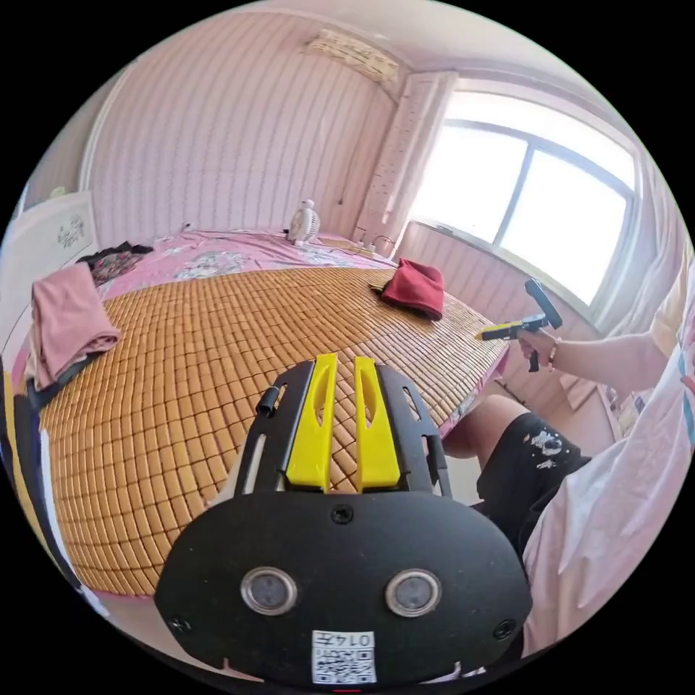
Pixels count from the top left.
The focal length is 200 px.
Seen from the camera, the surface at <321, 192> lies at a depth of 5.7 feet.
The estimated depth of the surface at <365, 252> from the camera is 5.0 feet.
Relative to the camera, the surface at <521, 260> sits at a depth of 4.4 feet.
